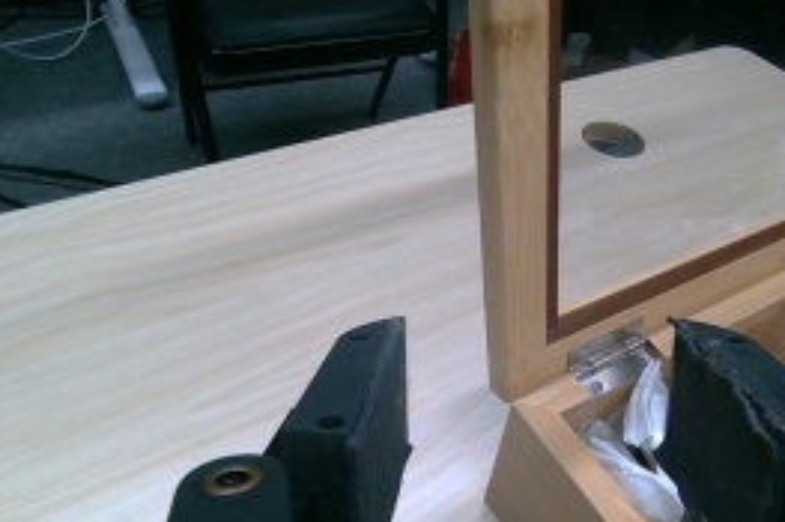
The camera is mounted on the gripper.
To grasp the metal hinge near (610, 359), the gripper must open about 0.8in.
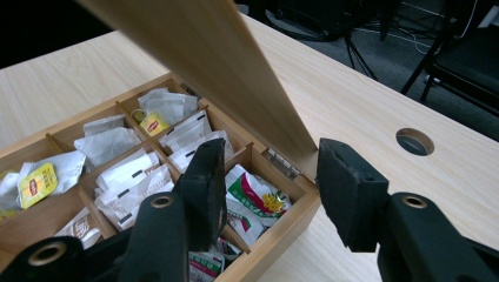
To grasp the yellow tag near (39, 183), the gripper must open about 1.2in.
